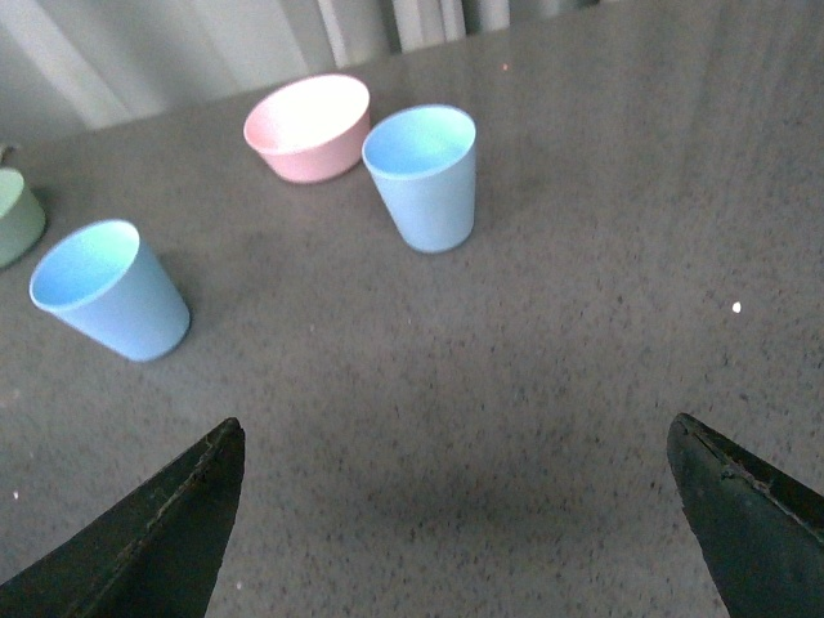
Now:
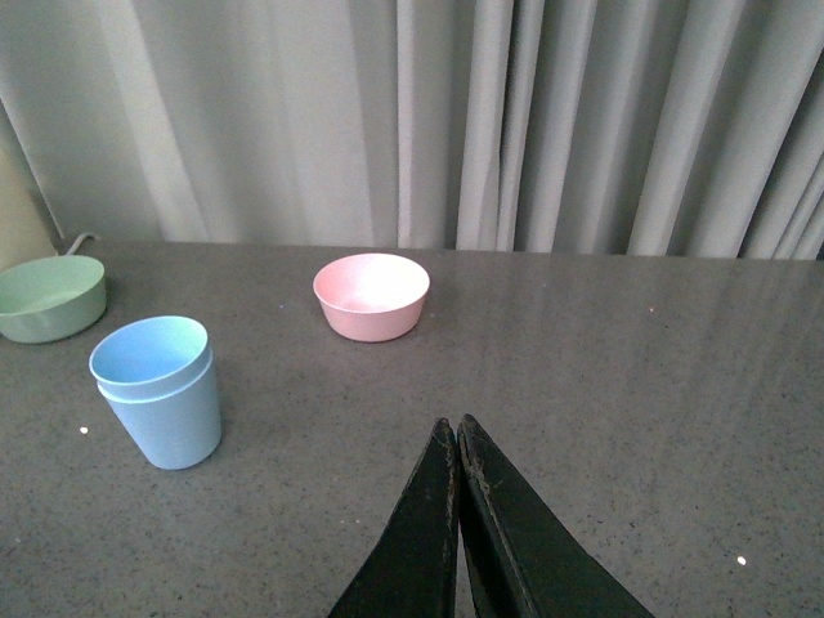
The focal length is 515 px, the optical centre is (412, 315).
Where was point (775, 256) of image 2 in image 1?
out of view
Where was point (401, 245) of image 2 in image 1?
[338, 62]
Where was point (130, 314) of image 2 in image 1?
[73, 220]
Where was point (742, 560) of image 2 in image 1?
[737, 307]
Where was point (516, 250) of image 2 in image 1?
[470, 33]
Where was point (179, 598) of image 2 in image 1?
hidden
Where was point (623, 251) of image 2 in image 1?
[595, 1]
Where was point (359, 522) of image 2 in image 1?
[343, 362]
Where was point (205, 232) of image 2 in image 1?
[124, 108]
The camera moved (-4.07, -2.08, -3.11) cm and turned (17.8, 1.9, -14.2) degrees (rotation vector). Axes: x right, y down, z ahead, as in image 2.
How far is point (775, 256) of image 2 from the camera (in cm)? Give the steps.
Same point in image 1: out of view, so can't triangulate
Depth ≈ 66.7 cm
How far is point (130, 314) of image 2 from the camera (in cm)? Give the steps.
Same point in image 1: (73, 220)
Lens distortion: small
With the camera's turn undone = (73, 220) rotated by (-17.8, -1.9, 14.2) degrees = (74, 298)
Disparity in x = 74 − 130 = -56 px
Pixels from centre = 74 − 412 = -338 px
Depth = (focal length × move right − pixels from centre × move ahead) / disparity = (515 × (-4.07) − (-338) × (-3.11)) / (-56) = (-2096.05 − 1051.18) / (-56) = -3147.23 / (-56) = 56.2 cm
